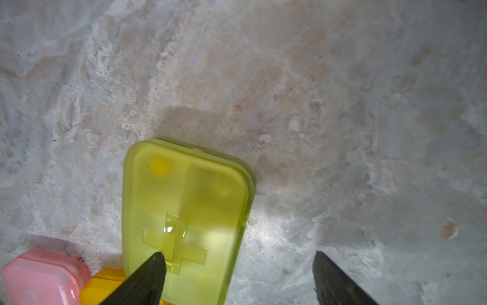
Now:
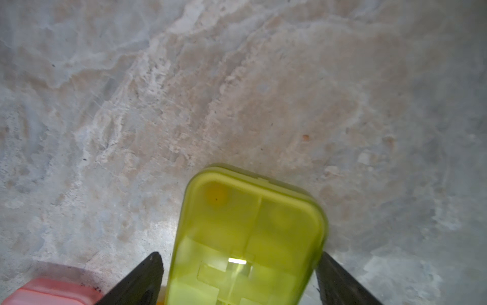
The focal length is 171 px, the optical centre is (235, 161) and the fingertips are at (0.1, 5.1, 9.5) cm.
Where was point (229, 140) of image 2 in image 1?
[170, 115]
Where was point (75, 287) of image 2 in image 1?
[63, 257]
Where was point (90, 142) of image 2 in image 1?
[57, 124]
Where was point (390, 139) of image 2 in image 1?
[317, 104]
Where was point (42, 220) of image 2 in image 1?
[29, 197]
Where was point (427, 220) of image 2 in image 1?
[362, 185]
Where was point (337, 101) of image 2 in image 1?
[262, 69]
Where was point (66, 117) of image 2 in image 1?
[35, 102]
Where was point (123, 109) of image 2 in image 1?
[79, 92]
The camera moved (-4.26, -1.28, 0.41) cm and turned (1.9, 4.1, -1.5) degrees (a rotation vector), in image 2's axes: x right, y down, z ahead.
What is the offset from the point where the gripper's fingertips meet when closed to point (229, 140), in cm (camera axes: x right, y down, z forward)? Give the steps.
Same point in image 1: (170, 115)
Lens distortion: small
Corrected for the turn = (170, 115) rotated by (-1.9, -4.1, 1.5) degrees = (157, 118)
Parallax in x = 157 - 229 = -72 px
Pixels from centre = 157 - 235 = -78 px
Depth = (focal length * move right - pixels from centre * move ahead) / parallax = (171 * (-4.26) - (-78) * 0.41) / (-72) = (-728.46 - (-31.98)) / (-72) = -696.48 / (-72) = 9.7 cm
Right of the camera = (x - centre x) * depth / focal length = (229 - 235) * 9.7 / 171 = -0.3 cm
Down from the camera = (y - centre y) * depth / focal length = (140 - 161) * 9.7 / 171 = -1.2 cm
Offset = (right, down, depth) - fingertips = (-0.3, -1.2, 9.7) - (0.1, 5.1, 9.5) = (-0.4, -6.3, 0.2) cm
Between the fingers? no
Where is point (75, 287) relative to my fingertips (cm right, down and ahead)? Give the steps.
Same point in image 1: (63, 257)
Lens distortion: small
Corrected for the turn = (63, 257) rotated by (-1.9, -4.1, 1.5) degrees = (30, 268)
Parallax in x = 30 - 75 = -45 px
Pixels from centre = 30 - 235 = -205 px
Depth = (focal length * move right - pixels from centre * move ahead) / parallax = (171 * (-4.26) - (-205) * 0.41) / (-45) = (-728.46 - (-84.05)) / (-45) = -644.41 / (-45) = 14.3 cm
Right of the camera: about -13.4 cm
Down from the camera: about 9.8 cm
Offset = (right, down, depth) - fingertips = (-13.4, 9.8, 14.3) - (0.1, 5.1, 9.5) = (-13.5, 4.7, 4.8) cm
Between the fingers? no
